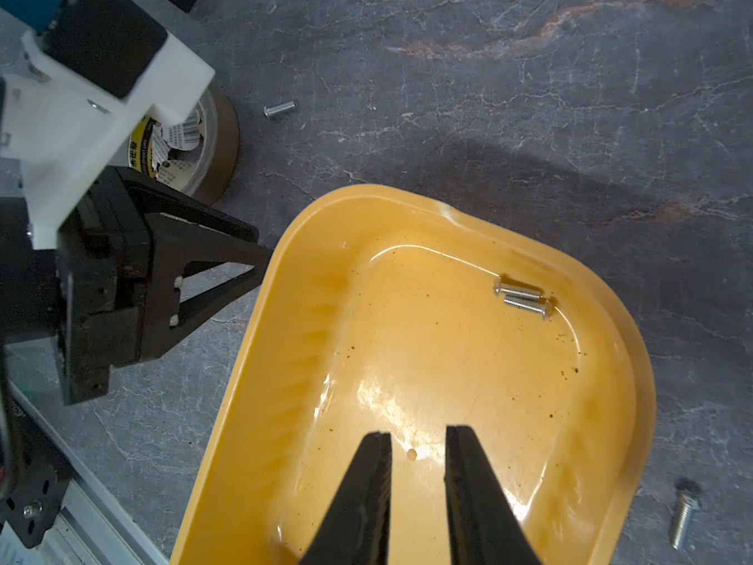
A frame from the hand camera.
Operator: After going 0.02 m forward, am I still short of the screw at (x=687, y=507)? Yes or no?
Robot: yes
Operator: Operator check: the screw at (x=687, y=507) left or right of TCP?
Robot: right
Operator: Relative to the claw's center line in the wrist camera, how far up or down is the screw at (x=687, y=507)? Roughly is fine.
Robot: down 0.08 m
